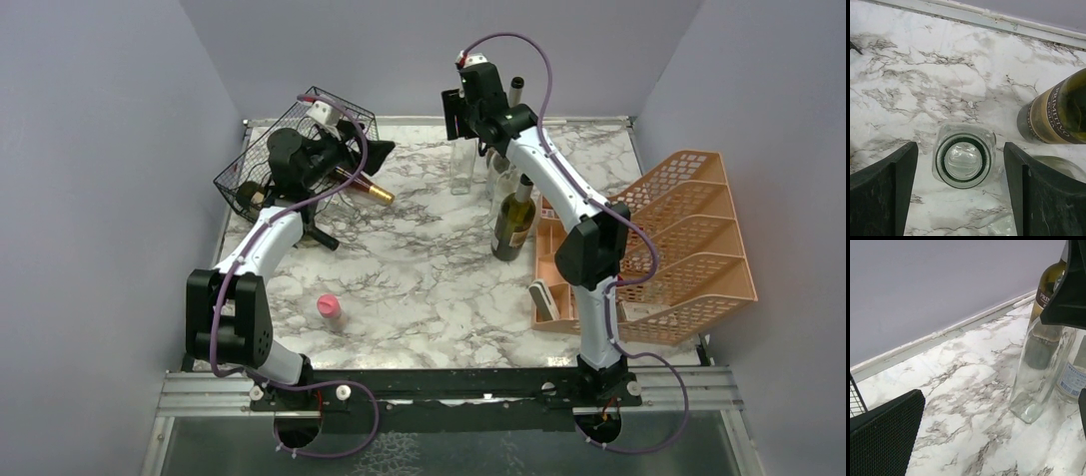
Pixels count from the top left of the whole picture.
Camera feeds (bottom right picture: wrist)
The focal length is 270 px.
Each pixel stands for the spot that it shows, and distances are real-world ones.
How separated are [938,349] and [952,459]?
236 millimetres

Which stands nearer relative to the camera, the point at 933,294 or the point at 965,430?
the point at 965,430

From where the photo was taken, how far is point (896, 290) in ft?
1.60

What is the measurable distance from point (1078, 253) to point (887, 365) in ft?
1.36

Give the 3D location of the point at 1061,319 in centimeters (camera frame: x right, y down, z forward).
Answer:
(9.9, -4.1, 27.8)

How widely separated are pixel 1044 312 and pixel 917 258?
27.3 cm

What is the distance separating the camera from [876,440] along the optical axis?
0.10 m

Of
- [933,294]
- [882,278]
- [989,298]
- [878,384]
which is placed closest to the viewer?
[882,278]

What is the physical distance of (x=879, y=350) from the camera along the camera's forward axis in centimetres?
54.9

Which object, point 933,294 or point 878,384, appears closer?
point 878,384

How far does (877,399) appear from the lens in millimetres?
486

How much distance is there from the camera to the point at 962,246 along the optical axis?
51.2 centimetres

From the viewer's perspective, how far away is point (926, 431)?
1.470ft

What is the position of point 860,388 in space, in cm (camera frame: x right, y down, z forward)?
(-18.0, 5.3, 50.2)

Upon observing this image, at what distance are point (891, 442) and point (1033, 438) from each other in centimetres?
36.8

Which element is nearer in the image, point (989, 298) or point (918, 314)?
point (918, 314)

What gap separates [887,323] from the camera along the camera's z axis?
20.53 inches

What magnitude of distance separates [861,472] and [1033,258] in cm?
67.0

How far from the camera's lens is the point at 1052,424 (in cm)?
45.9

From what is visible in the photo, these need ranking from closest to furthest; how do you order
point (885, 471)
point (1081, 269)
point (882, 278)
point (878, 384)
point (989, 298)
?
point (885, 471)
point (1081, 269)
point (882, 278)
point (878, 384)
point (989, 298)

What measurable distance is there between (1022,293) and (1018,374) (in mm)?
360

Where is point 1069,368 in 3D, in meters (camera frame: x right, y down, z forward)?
(0.171, 0.017, 0.439)

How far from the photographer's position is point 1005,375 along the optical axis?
1.745ft
